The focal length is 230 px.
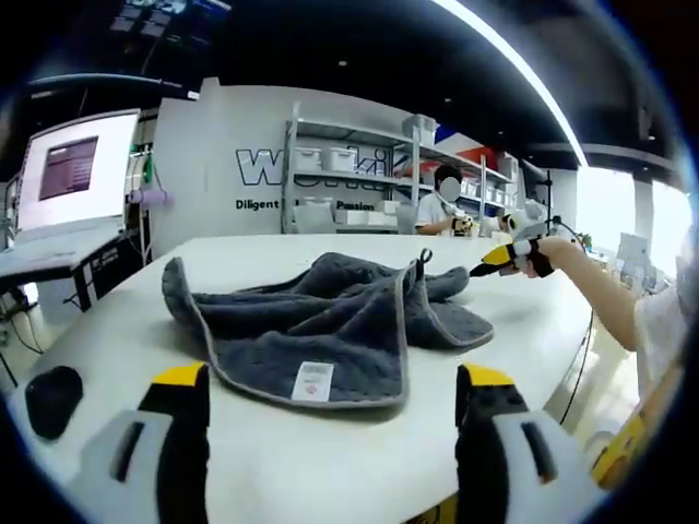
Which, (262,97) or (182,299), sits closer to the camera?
(182,299)

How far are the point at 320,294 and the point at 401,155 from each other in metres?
3.217

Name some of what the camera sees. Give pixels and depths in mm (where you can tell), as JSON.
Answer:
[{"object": "white label", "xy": [314, 381], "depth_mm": 188}, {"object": "lit monitor", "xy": [71, 169]}]

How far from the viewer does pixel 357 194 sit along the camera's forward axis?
117.02 inches

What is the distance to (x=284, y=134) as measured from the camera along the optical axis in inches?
93.35

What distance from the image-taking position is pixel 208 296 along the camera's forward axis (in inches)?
10.82

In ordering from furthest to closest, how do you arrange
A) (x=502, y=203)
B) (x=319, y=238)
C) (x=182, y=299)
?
(x=502, y=203), (x=319, y=238), (x=182, y=299)

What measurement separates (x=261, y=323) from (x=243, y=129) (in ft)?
8.865

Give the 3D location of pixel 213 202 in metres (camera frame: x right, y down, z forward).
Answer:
(-1.466, -0.692, 2.228)

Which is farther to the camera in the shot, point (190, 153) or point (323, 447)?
point (190, 153)

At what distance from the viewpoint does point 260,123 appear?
2206 mm

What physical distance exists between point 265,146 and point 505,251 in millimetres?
2687

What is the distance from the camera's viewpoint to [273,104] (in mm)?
2190

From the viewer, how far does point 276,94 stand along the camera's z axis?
2159 mm

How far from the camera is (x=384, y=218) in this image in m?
2.598

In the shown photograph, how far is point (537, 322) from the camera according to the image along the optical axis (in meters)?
0.311

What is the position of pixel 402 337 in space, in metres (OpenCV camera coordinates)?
(0.065, 0.082, 0.242)

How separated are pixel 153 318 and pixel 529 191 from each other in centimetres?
234.7
